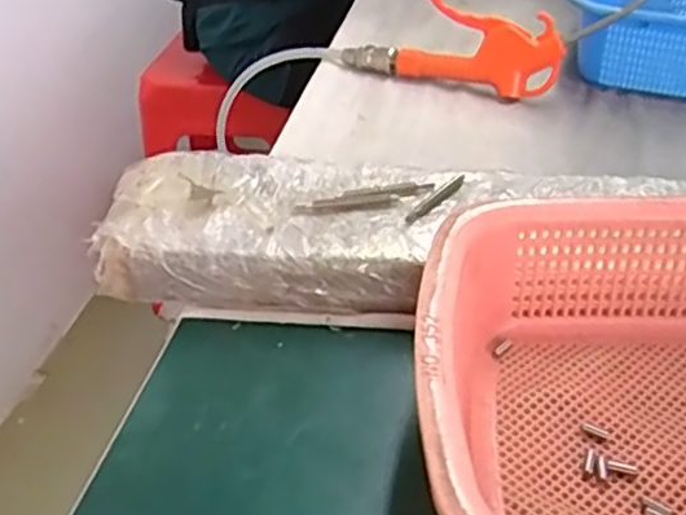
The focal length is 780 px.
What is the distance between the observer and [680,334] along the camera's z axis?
40.4 cm

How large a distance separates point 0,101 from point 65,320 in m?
0.42

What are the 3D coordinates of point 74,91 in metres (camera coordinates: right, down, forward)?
(-0.484, -0.296, 1.477)

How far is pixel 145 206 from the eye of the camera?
0.46m

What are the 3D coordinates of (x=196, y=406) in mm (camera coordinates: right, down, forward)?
(-72, 74, 381)

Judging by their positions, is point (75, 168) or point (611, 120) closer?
point (611, 120)

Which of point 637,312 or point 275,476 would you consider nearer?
point 275,476

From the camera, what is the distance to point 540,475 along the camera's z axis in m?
0.34

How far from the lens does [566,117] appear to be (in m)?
0.63

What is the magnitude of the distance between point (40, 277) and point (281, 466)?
1316 mm

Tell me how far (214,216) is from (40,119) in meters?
1.18

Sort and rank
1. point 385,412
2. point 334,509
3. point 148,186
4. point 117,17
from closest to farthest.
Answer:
point 334,509
point 385,412
point 148,186
point 117,17

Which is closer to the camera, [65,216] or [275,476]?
[275,476]

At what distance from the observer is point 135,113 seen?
4.706 ft

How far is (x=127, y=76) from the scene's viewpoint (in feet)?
4.69

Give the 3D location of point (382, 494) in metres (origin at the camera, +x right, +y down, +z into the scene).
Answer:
(0.017, 0.105, 0.334)

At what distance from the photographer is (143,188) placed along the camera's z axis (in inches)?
18.96

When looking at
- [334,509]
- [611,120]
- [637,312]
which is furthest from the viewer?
[611,120]

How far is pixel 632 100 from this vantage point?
2.131 feet

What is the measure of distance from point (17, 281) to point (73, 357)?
199mm

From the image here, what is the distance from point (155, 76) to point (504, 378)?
1150 millimetres

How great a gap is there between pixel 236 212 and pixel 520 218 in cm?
16.6

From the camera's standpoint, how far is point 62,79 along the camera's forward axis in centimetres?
148.2
